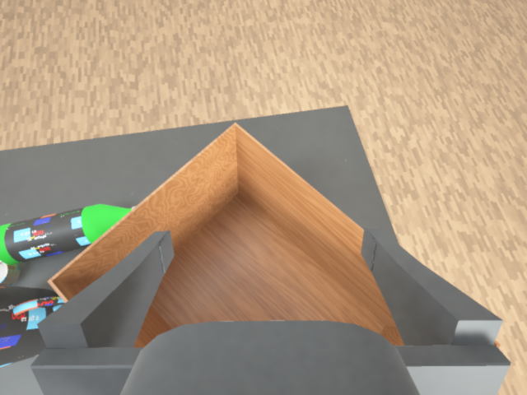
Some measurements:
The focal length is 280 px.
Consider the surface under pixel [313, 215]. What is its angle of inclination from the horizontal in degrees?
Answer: 90 deg
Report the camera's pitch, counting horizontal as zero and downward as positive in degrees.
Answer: 69 deg
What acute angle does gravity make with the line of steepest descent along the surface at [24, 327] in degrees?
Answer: 1 deg
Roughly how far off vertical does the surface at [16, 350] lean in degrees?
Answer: 1 deg
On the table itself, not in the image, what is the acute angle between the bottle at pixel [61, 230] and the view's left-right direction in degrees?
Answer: 15 deg
